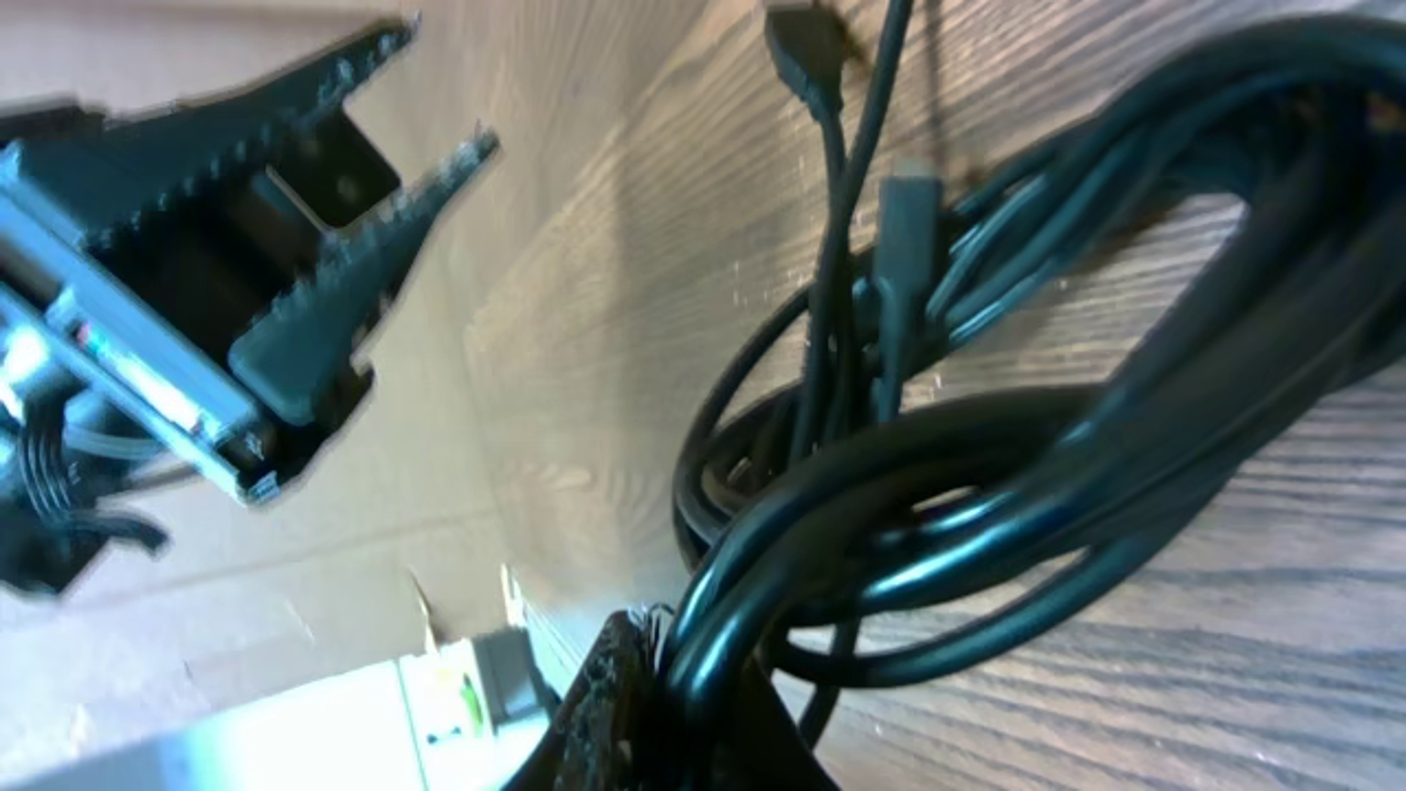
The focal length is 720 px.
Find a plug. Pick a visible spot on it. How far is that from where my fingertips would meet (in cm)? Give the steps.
Where the fingertips would meet: at (695, 653), depth ≈ 9.5 cm
Plug: at (807, 42), depth ≈ 18.2 cm
Forward = object depth − fingertip depth = 18.2 − 9.5 = 8.7 cm
Right of the fingertips ≈ 2.9 cm
Down from the fingertips ≈ -12.4 cm
Straight-line distance = √(forward² + right² + down²) = √(8.7² + 2.9² + (-12.4)²) = 15.4 cm
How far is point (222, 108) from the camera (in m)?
0.152
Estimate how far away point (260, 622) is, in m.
0.769
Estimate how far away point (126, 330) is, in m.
0.155
